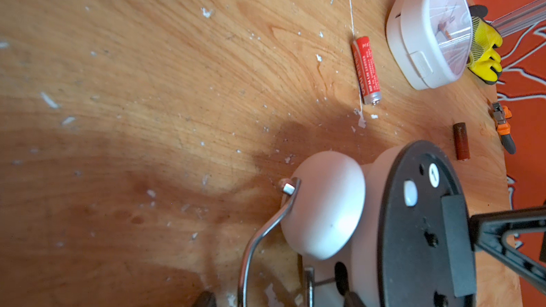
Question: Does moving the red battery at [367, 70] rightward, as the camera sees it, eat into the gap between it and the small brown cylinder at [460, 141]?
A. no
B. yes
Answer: B. yes

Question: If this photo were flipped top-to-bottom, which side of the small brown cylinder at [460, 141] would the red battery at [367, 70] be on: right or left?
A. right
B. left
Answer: B. left

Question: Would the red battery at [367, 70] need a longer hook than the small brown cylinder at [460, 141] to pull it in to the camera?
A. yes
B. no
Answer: B. no

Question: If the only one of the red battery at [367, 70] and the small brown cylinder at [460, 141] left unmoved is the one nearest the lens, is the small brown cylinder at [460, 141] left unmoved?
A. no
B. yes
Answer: A. no

